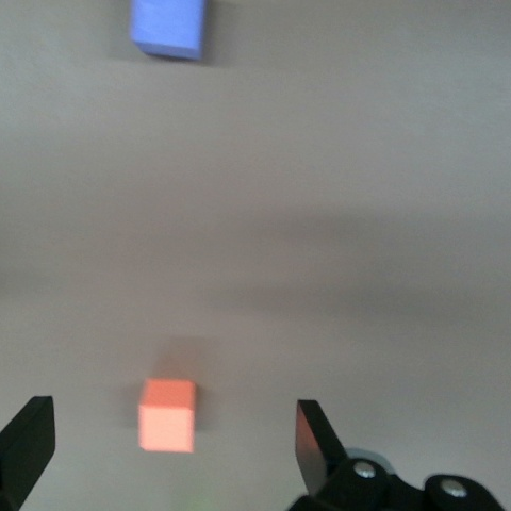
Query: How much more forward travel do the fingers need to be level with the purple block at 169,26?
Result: 22.8 cm
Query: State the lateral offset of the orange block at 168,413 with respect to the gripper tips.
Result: 3.1 cm to the left
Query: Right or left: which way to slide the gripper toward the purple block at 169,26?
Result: Left
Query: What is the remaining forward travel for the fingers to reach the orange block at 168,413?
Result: 31.4 cm
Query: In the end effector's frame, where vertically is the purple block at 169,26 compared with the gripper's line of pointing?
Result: 24.0 cm up
